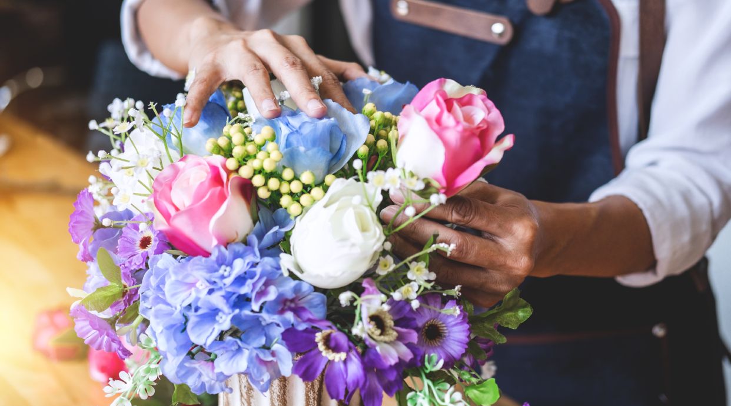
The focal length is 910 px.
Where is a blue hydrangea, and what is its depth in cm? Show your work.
Position in the image: (227, 310)
Opposite edges: (159, 345), (302, 281)
Size in pixels = √((302 - 159)² + (345 - 281)²) = 157 px
Physical size ≈ 13.3 cm
Distance = focal length · physical size / size in pixels = 910 · 13.3 / 157 = 77.1 cm
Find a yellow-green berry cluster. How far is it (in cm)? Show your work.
Position in the image: (266, 167)
Opposite edges: (221, 135), (316, 200)
Size in pixels = √((316 - 221)² + (200 - 135)²) = 115 px
Physical size ≈ 10.3 cm
Distance = focal length · physical size / size in pixels = 910 · 10.3 / 115 = 81.5 cm
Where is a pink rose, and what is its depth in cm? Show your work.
Position in the image: (450, 135)
Opposite edges: (398, 148), (503, 122)
Size in pixels = √((503 - 398)² + (148 - 122)²) = 108 px
Physical size ≈ 9.5 cm
Distance = focal length · physical size / size in pixels = 910 · 9.5 / 108 = 80.0 cm
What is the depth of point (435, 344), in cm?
81.5
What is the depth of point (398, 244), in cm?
86.3
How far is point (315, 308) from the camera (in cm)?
77.9
